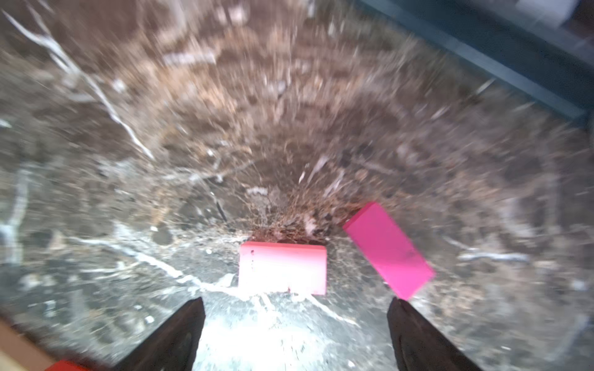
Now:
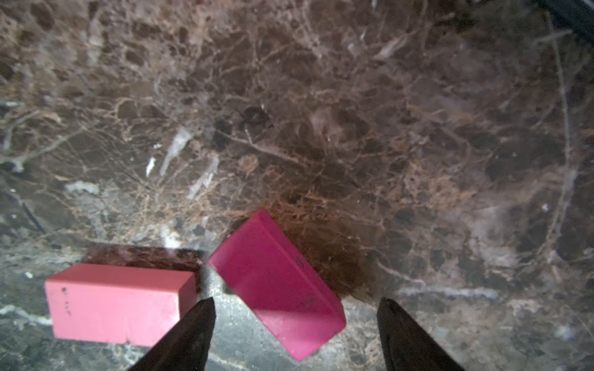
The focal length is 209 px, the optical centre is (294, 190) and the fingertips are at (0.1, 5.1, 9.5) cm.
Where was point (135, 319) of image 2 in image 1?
[296, 272]
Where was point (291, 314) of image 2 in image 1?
[400, 265]
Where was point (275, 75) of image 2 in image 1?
[377, 127]
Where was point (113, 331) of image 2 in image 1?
[280, 281]
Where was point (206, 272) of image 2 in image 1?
[332, 246]
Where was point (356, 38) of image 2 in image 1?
[420, 108]
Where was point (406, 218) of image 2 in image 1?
[458, 206]
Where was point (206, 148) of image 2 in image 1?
[336, 166]
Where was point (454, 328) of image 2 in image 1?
[502, 284]
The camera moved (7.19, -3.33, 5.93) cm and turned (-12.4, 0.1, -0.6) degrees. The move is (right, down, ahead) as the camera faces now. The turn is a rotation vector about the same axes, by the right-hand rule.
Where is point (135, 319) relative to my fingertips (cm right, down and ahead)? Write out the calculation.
In image 1: (296, 272)
Lens distortion: small
Without the rotation = (296, 272) rotated by (12.4, -0.1, 0.6) degrees = (295, 223)
Disparity in x = 295 - 135 = 160 px
Pixels from centre = 295 - 294 = 1 px
Depth = (focal length * move right - pixels from centre * move ahead) / disparity = (209 * 7.19 - 1 * 5.93) / 160 = (1502.71 - 5.93) / 160 = 1496.78 / 160 = 9.4 cm
Right of the camera: about -7.2 cm
Down from the camera: about 5.5 cm
From the fingertips = (right, down, depth) - fingertips = (-7.2, 5.5, 9.4) - (0.1, 5.1, 9.5) = (-7.3, 0.4, -0.1) cm
Would the fingertips close on that exact spot? no
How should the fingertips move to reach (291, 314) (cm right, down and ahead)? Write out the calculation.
In image 1: (400, 265)
Lens distortion: small
Without the rotation = (400, 265) rotated by (12.4, -0.1, 0.6) degrees = (394, 218)
Disparity in x = 394 - 291 = 103 px
Pixels from centre = 394 - 294 = 100 px
Depth = (focal length * move right - pixels from centre * move ahead) / disparity = (209 * 7.19 - 100 * 5.93) / 103 = (1502.71 - 593) / 103 = 909.71 / 103 = 8.8 cm
Right of the camera: about -0.1 cm
Down from the camera: about 4.9 cm
From the fingertips = (right, down, depth) - fingertips = (-0.1, 4.9, 8.8) - (0.1, 5.1, 9.5) = (-0.2, -0.2, -0.7) cm
Would the fingertips close on that exact spot? yes
